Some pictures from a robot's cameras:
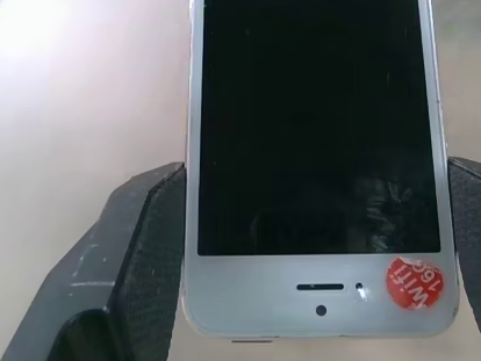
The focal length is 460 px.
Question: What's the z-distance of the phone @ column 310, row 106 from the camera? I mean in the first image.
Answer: approximately 11 cm

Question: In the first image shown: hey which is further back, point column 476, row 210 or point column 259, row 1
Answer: point column 259, row 1

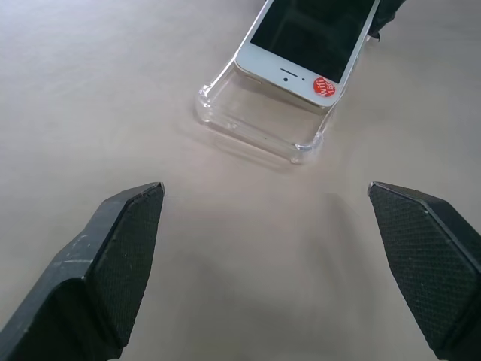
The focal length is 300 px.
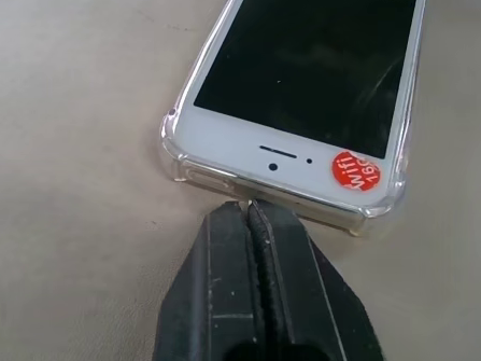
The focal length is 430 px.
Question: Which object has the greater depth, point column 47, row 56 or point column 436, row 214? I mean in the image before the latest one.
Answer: point column 47, row 56

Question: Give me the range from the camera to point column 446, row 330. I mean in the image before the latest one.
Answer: approximately 6 cm

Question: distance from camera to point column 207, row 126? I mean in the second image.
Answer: approximately 14 cm

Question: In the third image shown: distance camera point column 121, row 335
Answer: approximately 9 cm

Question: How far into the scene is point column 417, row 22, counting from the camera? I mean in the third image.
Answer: approximately 14 cm

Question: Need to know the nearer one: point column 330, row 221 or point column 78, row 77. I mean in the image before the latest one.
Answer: point column 330, row 221

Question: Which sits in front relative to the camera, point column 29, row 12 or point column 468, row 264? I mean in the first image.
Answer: point column 468, row 264

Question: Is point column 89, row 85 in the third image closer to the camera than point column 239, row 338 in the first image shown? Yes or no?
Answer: no

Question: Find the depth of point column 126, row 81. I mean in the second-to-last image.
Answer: approximately 15 cm

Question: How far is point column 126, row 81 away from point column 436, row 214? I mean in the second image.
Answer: approximately 14 cm

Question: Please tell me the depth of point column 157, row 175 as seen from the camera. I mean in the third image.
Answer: approximately 11 cm

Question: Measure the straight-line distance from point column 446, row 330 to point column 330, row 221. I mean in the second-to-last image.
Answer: approximately 6 cm

